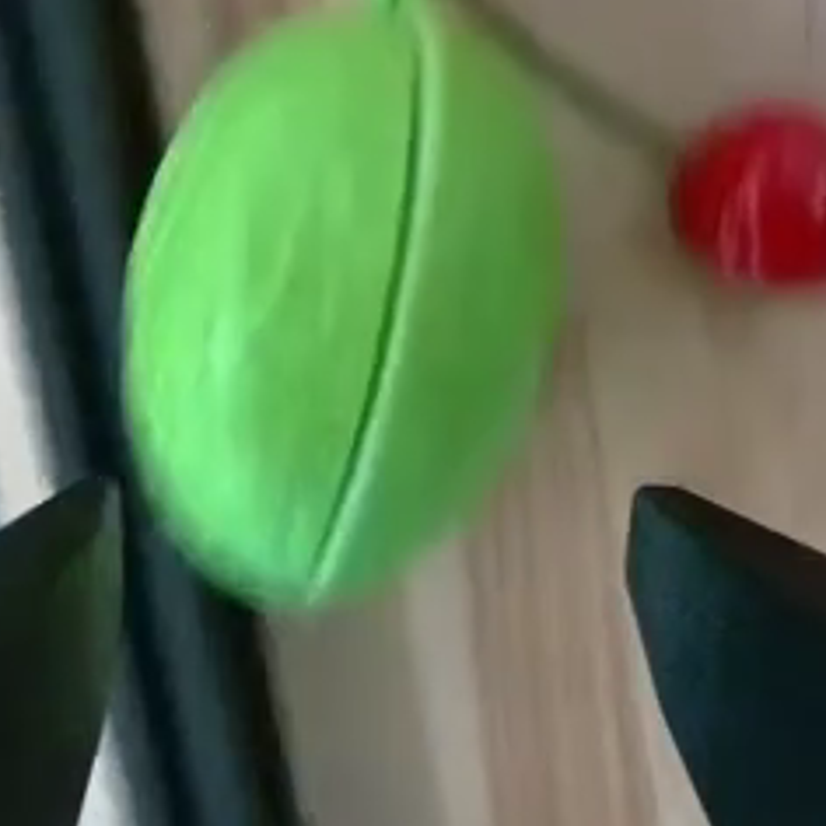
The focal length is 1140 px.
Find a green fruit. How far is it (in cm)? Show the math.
Pixel: (348, 295)
Endpoints: (343, 8), (343, 600)
Size in pixels = 600 - 8 = 592 px
Real size ~ 6.5 cm
Depth = focal length * real size / size in pixels = 1140 * 6.5 / 592 = 12.5 cm
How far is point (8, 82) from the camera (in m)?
0.161
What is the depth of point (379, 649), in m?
0.168
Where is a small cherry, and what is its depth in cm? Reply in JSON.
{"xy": [785, 194], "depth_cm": 12.4}
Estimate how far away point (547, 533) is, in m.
0.157
